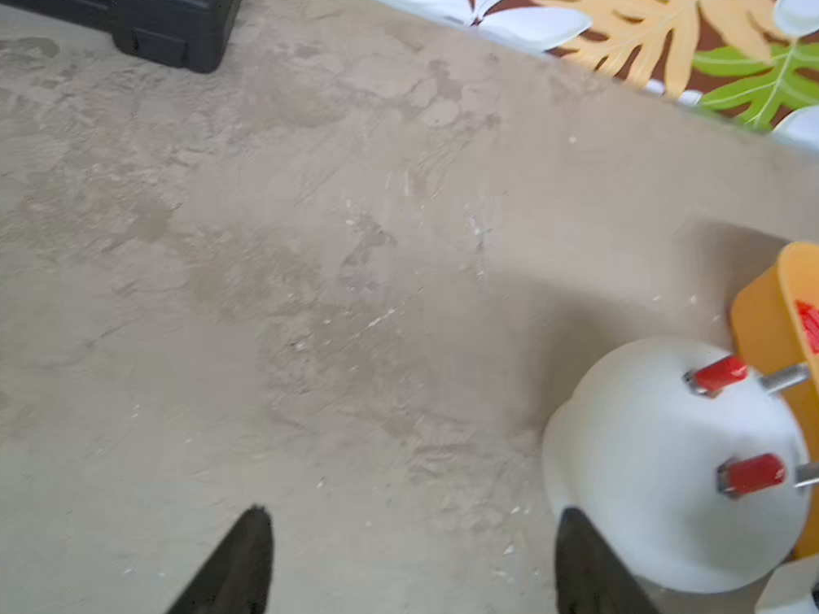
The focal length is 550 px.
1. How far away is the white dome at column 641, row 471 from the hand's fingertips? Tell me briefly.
About 7.7 in from the white dome at column 641, row 471.
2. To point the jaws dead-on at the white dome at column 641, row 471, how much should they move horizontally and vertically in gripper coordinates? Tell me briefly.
Move 4.0 in right and 4.6 in down.
